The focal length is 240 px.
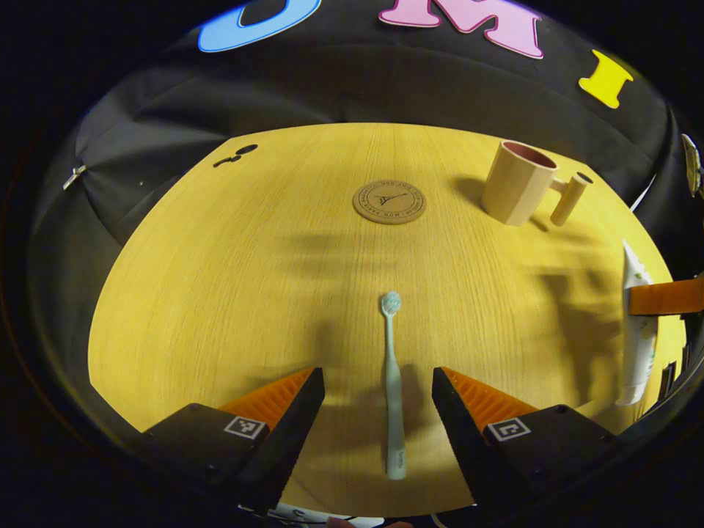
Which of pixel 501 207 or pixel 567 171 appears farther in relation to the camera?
pixel 567 171

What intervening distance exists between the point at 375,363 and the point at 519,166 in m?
0.266

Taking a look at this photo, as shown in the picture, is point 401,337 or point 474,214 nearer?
point 401,337

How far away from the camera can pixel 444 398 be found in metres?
0.109

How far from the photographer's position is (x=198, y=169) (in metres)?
0.435

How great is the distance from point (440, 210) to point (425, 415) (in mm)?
265

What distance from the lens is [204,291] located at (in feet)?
0.755

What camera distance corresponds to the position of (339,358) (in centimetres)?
17.9

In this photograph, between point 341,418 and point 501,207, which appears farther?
point 501,207

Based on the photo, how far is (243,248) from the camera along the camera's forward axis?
26.5 cm

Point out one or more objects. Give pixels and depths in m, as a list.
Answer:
- toothbrush (393,381): 0.158 m
- coaster (389,202): 0.297 m

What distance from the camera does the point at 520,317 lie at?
18.0 centimetres

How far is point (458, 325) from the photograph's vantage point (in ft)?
0.610

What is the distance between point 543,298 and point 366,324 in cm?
19.3

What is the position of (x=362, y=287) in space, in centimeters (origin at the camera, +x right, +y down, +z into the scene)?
(1.0, 2.5, 22.2)

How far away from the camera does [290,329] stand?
19.9 centimetres

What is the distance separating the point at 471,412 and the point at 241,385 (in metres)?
0.183

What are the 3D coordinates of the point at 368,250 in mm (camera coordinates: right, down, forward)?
(17, -16, 250)
